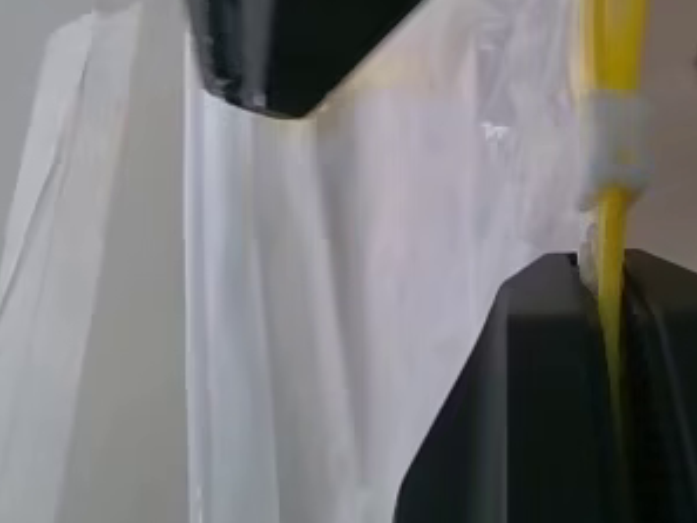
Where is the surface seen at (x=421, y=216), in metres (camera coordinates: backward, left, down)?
(-0.179, -0.014, -0.008)

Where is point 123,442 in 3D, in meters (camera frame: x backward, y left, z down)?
(-0.228, 0.051, 0.042)

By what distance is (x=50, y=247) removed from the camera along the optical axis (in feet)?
0.933

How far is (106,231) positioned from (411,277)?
116mm

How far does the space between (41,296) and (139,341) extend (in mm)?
57

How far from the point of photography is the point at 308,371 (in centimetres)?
19.0

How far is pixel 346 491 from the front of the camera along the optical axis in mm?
174

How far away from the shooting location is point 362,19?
7.8 centimetres

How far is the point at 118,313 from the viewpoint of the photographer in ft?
0.809

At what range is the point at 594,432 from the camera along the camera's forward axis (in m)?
0.065

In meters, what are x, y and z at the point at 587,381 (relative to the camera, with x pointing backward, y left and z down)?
(-0.069, -0.018, 0.009)

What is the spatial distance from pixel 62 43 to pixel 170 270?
12.6 centimetres

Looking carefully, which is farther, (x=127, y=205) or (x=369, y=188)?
(x=127, y=205)

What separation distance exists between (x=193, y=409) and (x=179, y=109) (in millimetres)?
86

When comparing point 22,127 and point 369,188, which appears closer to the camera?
point 369,188

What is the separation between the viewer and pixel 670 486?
62 mm

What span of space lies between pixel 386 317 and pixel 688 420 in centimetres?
11.6

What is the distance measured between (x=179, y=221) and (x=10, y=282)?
0.083m

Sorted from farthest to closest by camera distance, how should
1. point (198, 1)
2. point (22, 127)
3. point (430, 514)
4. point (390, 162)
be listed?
point (22, 127) → point (390, 162) → point (198, 1) → point (430, 514)

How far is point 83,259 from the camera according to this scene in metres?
0.268

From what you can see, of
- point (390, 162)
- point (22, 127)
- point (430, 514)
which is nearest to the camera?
point (430, 514)

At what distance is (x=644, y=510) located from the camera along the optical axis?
0.068 metres
